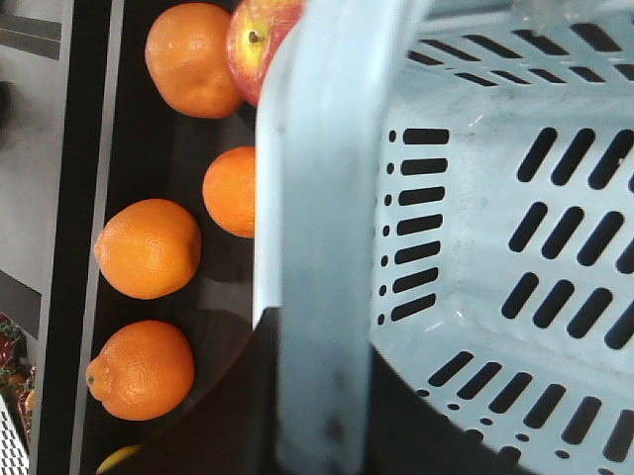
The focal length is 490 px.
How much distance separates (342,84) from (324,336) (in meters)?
0.04

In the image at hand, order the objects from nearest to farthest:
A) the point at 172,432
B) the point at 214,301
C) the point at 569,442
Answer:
the point at 172,432 → the point at 569,442 → the point at 214,301

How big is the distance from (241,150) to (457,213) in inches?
6.58

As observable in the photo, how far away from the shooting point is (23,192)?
0.78 metres

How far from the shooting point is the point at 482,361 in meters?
0.28

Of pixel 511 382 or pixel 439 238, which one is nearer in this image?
pixel 511 382

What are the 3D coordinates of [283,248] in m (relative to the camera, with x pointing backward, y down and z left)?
(-0.072, 0.005, 0.003)

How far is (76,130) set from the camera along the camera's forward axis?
20.99 inches

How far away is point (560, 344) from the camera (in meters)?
0.27

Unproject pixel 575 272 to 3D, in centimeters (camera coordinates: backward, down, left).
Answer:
(-26.2, 3.0, -14.3)

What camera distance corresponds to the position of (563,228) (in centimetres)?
26.4

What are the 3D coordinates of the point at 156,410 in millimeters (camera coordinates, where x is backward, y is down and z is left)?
(-456, 180, 138)

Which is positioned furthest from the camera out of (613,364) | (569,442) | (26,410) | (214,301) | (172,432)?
(26,410)

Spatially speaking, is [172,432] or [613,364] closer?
[172,432]

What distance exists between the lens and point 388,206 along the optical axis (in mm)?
263

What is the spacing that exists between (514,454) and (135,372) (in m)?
0.33

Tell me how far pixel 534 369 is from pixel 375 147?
0.25 m

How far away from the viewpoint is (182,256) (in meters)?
0.43

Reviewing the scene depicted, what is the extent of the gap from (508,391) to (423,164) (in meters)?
0.13

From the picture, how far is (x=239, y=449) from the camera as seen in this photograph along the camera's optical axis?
6.2cm

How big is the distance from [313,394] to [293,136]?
3.7cm

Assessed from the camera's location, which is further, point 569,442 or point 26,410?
point 26,410

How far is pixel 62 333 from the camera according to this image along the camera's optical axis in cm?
57.6
